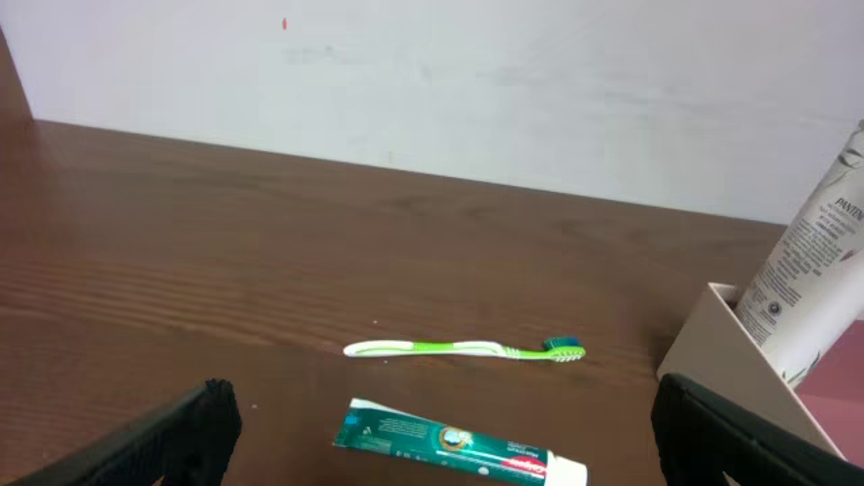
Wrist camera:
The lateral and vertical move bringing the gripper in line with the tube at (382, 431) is 3.1 cm to the left and 14.2 cm down.
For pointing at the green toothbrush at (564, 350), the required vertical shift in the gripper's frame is down.
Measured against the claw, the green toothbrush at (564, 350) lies right.
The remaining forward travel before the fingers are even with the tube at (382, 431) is 11.4 cm.
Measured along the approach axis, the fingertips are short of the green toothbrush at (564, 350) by 20.6 cm.
